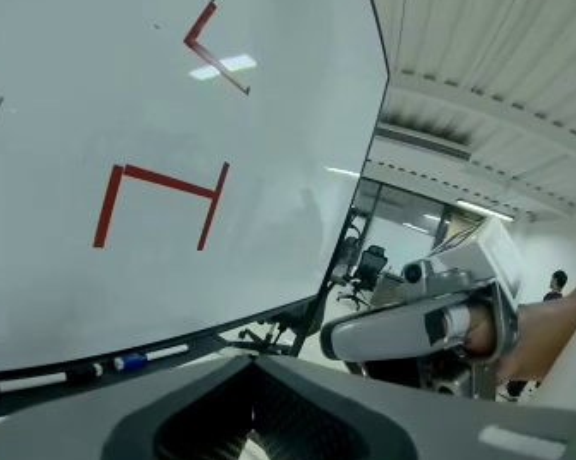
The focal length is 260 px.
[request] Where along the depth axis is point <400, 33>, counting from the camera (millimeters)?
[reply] I'd say 1994 millimeters.
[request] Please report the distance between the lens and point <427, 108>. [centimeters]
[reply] The depth is 300.3 centimeters.
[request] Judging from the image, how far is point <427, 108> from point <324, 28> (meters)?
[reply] ~3.306 meters
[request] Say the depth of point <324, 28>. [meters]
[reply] About 0.428 meters.
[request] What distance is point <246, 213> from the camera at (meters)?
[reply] Depth: 0.398 meters.
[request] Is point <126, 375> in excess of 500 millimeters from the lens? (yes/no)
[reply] No.
